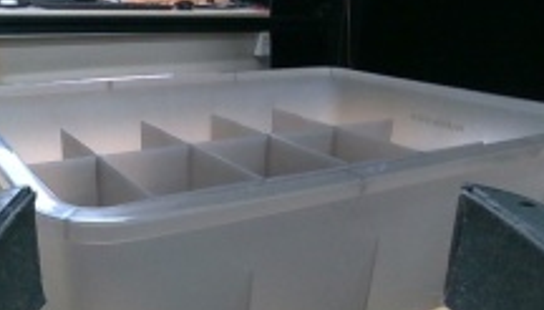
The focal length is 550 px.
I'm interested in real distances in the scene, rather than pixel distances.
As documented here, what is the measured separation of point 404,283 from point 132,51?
1240mm

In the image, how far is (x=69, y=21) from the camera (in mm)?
1187

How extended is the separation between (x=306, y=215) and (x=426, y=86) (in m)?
0.259

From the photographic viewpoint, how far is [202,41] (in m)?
1.454

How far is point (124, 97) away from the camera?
37.7 cm

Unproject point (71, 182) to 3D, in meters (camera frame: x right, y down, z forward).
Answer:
(-0.108, 0.015, 0.284)

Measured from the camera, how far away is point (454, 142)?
389mm

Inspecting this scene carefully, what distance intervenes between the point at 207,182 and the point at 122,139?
0.096m

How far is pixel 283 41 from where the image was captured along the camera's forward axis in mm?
1465

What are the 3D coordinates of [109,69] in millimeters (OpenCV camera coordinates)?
(-412, -217, 1353)

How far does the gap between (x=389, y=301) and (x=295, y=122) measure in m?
0.213

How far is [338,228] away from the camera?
199 millimetres

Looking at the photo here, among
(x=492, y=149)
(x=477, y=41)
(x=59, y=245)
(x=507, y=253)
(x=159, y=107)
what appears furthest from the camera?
(x=477, y=41)

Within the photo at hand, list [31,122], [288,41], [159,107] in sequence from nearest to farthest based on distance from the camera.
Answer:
1. [31,122]
2. [159,107]
3. [288,41]

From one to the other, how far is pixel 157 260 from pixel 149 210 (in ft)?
0.064

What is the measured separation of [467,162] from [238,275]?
0.102 metres

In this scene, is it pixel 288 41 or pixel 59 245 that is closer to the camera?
pixel 59 245

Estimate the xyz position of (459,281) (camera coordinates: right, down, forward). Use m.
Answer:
(0.032, 0.022, 0.098)

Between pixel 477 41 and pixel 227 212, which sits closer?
pixel 227 212

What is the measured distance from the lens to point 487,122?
37.2 centimetres

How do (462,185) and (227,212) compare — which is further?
(462,185)

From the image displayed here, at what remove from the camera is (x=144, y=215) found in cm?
14.4

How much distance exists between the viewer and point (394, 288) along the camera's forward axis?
9.18 inches
